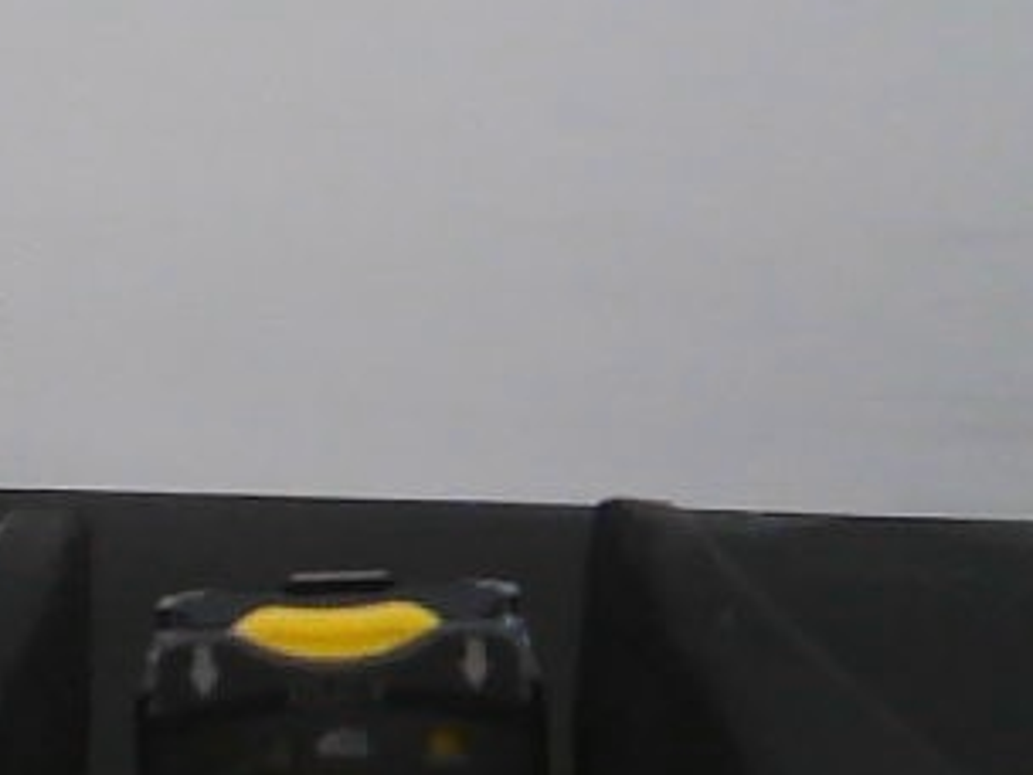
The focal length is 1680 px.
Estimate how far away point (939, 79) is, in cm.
86.8
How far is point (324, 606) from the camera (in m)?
0.111
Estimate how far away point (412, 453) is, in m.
0.951
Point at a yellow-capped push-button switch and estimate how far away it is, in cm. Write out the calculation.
Position in the image: (297, 630)
Endpoints: (239, 635), (436, 625)
Size in pixels = √((436 − 239)² + (635 − 625)²) = 197 px
Real size ≈ 1.3 cm
Depth = focal length × real size ÷ size in pixels = 1680 × 1.3 ÷ 197 = 11.1 cm
